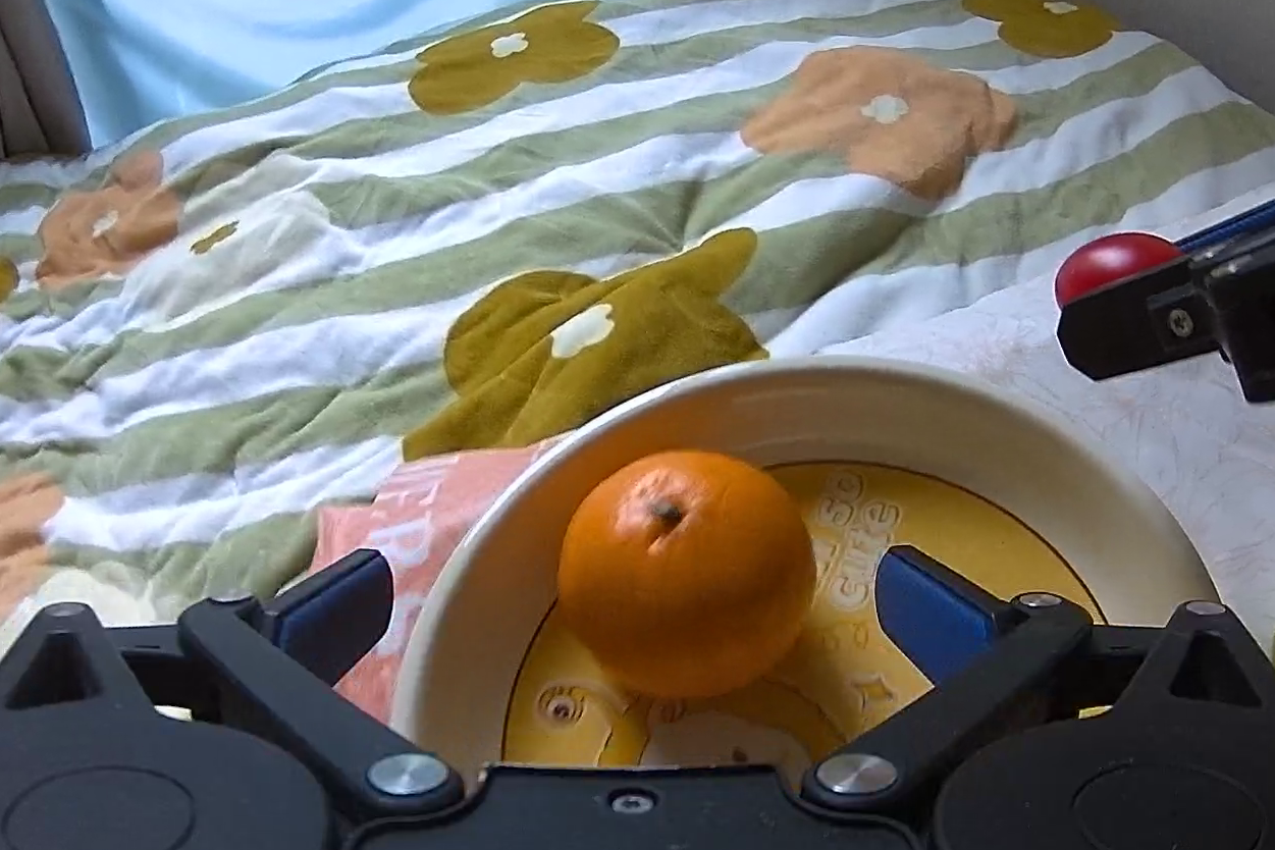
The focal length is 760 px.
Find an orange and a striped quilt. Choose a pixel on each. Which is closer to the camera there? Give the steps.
Orange: pixel (685, 565), depth ≈ 15.7 cm
Striped quilt: pixel (107, 376), depth ≈ 63.6 cm
Comparison: 15.7 < 63.6
Closer to the camera: orange
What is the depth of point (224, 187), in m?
0.790
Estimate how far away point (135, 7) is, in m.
1.022
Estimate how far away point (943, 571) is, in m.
0.123
